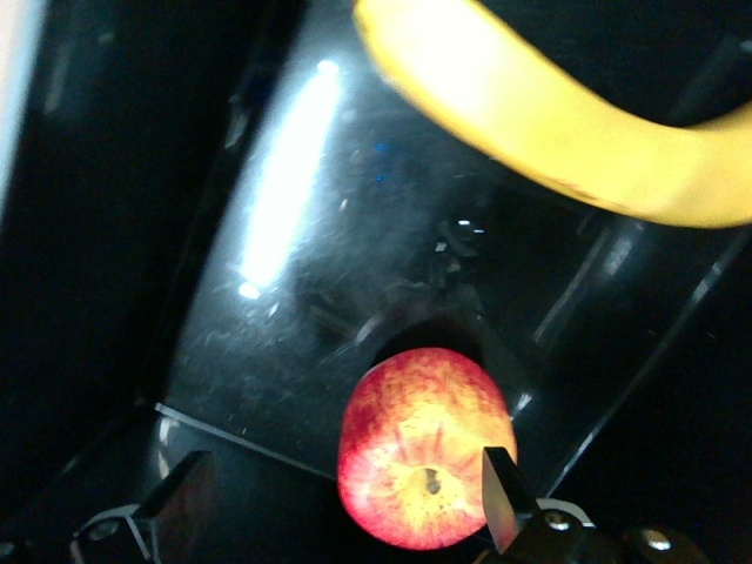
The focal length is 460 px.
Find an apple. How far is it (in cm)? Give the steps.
Location: (424, 411)
Edge pixels: (380, 538), (466, 359)
Apparent size = √((466 − 380)² + (538 − 359)²) = 199 px
Real size ≈ 7.6 cm
Distance from the camera = focal length × real size / apparent size = 460 × 7.6 / 199 = 17.6 cm
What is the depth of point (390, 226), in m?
0.197
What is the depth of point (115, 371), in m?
0.192
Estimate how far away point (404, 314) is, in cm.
21.0
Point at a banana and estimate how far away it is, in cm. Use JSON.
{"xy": [458, 64], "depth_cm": 14.4}
